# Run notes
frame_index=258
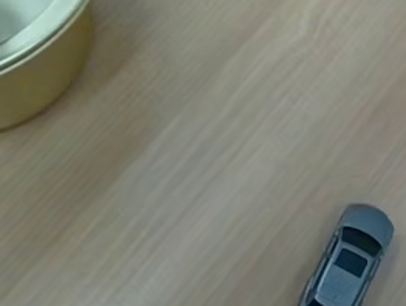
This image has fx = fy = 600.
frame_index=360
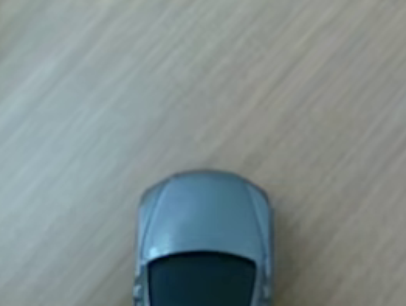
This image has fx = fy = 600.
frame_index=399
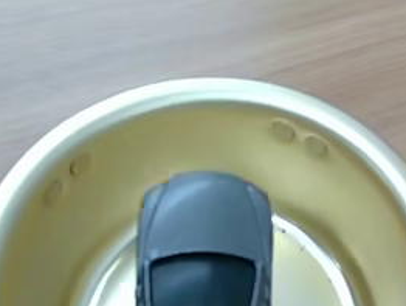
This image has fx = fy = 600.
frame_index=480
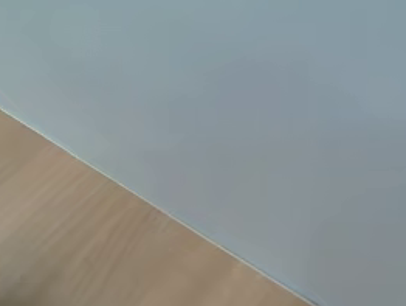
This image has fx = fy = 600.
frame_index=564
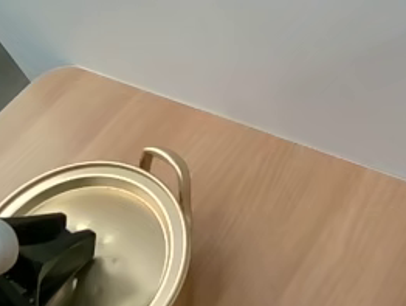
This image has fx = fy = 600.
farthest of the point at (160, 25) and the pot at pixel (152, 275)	the point at (160, 25)
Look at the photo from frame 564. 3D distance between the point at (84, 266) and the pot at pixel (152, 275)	5.1cm
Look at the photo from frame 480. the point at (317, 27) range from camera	21.7cm
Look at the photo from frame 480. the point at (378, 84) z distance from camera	21.4cm
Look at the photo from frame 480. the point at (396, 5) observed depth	18.6cm
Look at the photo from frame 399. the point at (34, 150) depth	21.1cm
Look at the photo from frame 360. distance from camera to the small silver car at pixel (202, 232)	10.4cm
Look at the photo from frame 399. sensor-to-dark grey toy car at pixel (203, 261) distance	10.7cm
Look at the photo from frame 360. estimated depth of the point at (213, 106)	11.9cm
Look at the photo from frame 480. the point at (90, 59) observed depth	35.5cm
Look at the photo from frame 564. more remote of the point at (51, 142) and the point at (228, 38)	the point at (51, 142)
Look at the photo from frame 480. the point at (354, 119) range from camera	23.7cm
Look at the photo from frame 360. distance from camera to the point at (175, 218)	10.6cm
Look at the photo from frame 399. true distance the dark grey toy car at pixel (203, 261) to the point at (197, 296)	0.6cm
